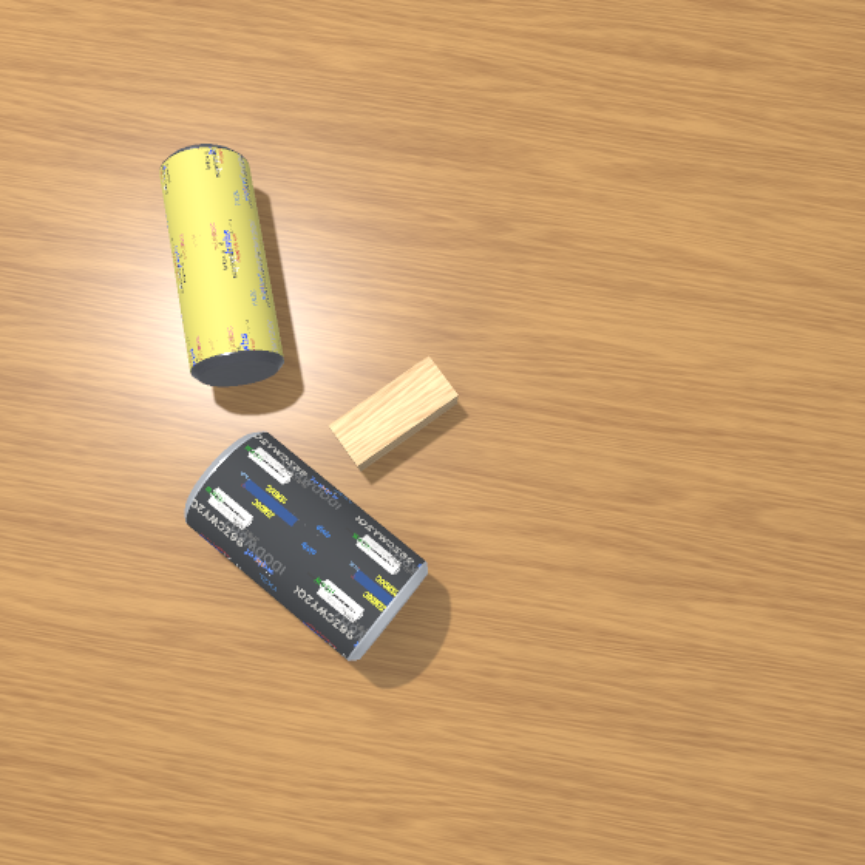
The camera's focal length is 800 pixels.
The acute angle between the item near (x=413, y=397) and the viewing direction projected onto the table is 54°.
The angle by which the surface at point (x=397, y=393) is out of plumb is 90°.
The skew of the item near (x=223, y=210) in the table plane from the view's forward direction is 12°.
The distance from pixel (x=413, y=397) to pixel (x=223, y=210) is 151 mm.
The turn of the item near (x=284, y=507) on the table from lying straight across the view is 39°.
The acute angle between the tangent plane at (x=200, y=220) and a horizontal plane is 6°.
